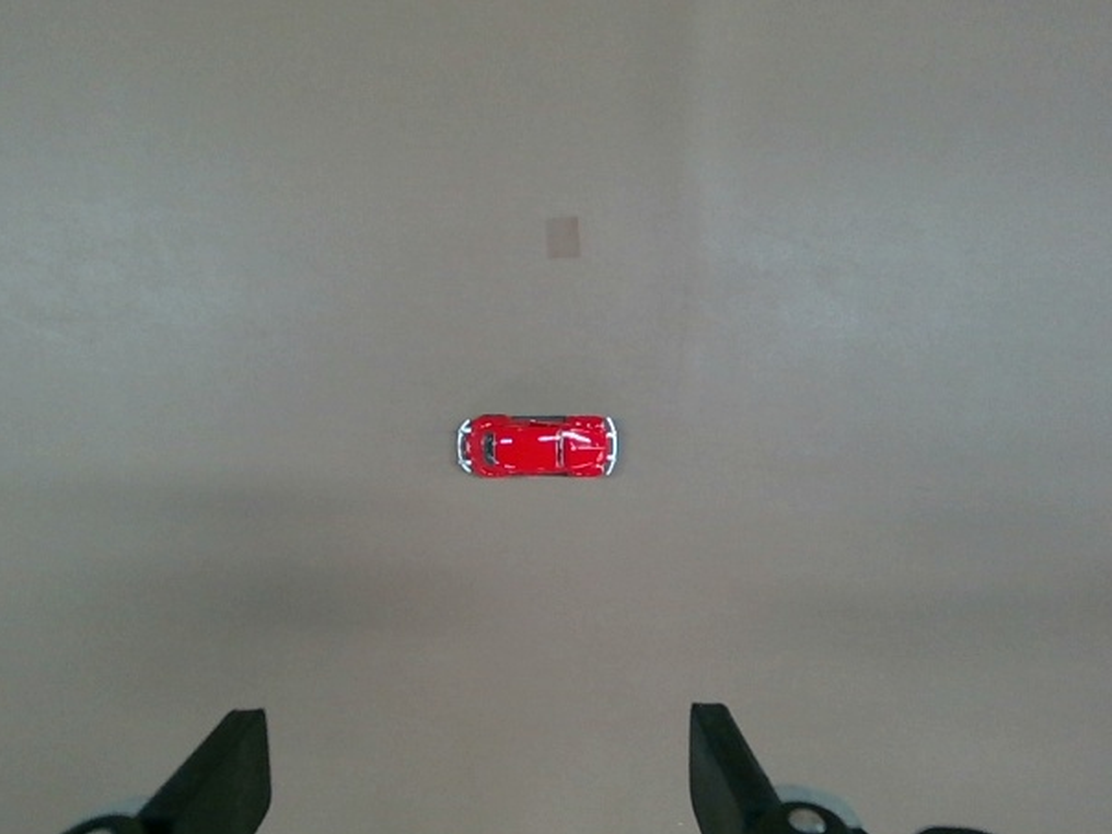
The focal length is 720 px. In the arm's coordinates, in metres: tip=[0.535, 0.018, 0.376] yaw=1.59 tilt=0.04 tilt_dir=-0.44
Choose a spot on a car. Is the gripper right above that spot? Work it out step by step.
Car: pixel (499, 446)
Going straight down, the gripper lands at: (522, 476)
Offset right in the picture ≈ -0.016 m
Offset up in the picture ≈ 0.023 m
Picture right, in the arm's axes = (cos(yaw), sin(yaw)) = (cos(1.59), sin(1.59)) = (-0.019, 1.000)
Picture up, in the arm's axes = (-sin(yaw), cos(yaw)) = (-1.000, -0.019)
Move = offset right * picture right + offset up * picture up = -0.016 * (-0.019, 1.000) + 0.023 * (-1.000, -0.019) = (-0.023, -0.016) m
Target = tip + move = (0.535, 0.018) + (-0.023, -0.016) = (0.512, 0.002) m
Distance to move = sqrt((-0.023)^2 + (-0.016)^2) = 0.028 m
Lined up (within 0.02 m)? 0.028 >= 0.02, so no
